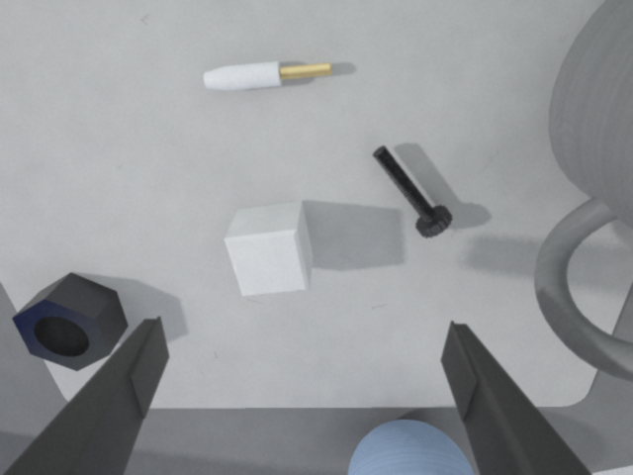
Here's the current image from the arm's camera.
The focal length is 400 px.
The nut at (65, 335) and the bolt at (429, 216): which is further from the camera? Answer in a sentence. Of the nut at (65, 335) and the bolt at (429, 216), the more remote from the camera is the nut.
which one is more distant the spot at pixel (170, 460) or the spot at pixel (127, 109)
Answer in a sentence. Of the spot at pixel (170, 460) and the spot at pixel (127, 109), the more distant from the viewpoint is the spot at pixel (170, 460).
Can you tell how far the plug at (260, 75) is from the camera in centimeters? Answer in a sentence. The distance between the lens and the plug at (260, 75) is 13.7 cm.
depth check: the spot at pixel (525, 270) vs the spot at pixel (122, 104), which is farther
Answer in a sentence. Looking at the spot at pixel (525, 270) and the spot at pixel (122, 104), the one further back is the spot at pixel (525, 270).
Which sits in front relative to the camera, the spot at pixel (387, 394) or the block at (270, 248)? Answer in a sentence. Of the two, the spot at pixel (387, 394) and the block at (270, 248), the one nearest the camera is the block at (270, 248).
What is the depth value of the spot at pixel (432, 71) in centimeters? Answer in a sentence. The spot at pixel (432, 71) has a depth from the camera of 14.1 cm.
Quick one: depth of the spot at pixel (625, 292) in centimeters? Answer in a sentence. The picture puts the spot at pixel (625, 292) at a depth of 18.4 cm.
